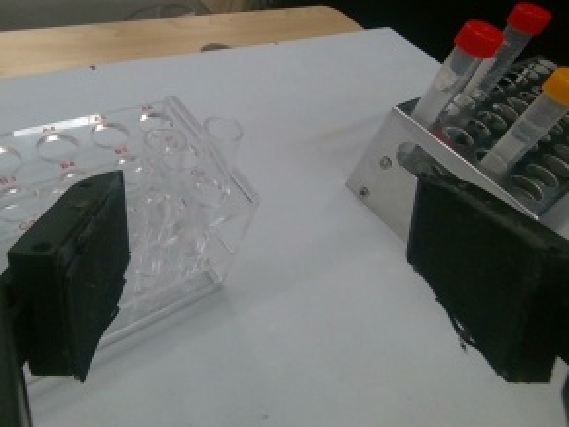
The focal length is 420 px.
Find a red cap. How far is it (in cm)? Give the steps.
Pixel: (480, 36)
Endpoints: (462, 29), (498, 48)
Apparent size = √((498 - 462)² + (48 - 29)²) = 41 px
Actual size ≈ 2.1 cm
Depth = focal length · actual size / apparent size = 420 · 2.1 / 41 = 21.5 cm
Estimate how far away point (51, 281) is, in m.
0.07
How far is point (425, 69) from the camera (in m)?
0.49
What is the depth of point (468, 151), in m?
0.25
